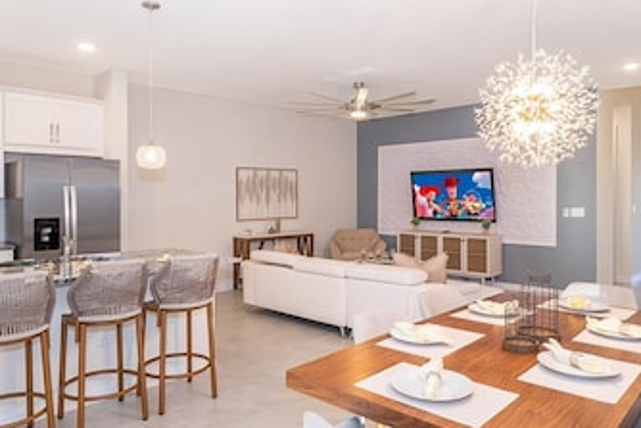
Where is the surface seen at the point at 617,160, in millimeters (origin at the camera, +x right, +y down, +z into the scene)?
(4734, -877, 7851)

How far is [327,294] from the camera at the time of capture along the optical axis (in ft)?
16.4

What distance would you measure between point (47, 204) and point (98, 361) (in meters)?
2.17

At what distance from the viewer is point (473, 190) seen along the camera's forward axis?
25.5ft

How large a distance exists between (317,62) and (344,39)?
80cm

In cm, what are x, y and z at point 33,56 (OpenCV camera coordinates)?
(-294, -163, 503)

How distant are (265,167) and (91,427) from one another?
16.8ft

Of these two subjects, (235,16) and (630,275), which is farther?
(630,275)

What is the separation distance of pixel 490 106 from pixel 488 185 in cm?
487

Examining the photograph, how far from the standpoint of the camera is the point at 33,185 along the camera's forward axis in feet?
15.9

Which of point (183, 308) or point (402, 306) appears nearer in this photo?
point (183, 308)

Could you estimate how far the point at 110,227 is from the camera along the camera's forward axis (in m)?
5.39

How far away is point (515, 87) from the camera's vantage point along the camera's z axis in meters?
2.77

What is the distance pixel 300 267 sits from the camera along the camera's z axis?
5269 mm

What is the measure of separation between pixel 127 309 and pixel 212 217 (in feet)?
13.1

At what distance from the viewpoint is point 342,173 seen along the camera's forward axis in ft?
29.8

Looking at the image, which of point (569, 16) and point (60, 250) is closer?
point (569, 16)

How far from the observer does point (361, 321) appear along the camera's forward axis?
249 centimetres

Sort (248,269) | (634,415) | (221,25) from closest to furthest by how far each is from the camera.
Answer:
(634,415) < (221,25) < (248,269)

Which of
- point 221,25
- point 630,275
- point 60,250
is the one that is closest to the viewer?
point 221,25

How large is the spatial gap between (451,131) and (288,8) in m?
4.90

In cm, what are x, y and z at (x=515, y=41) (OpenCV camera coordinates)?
(182, -162, 455)

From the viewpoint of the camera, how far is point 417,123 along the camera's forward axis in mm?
8454
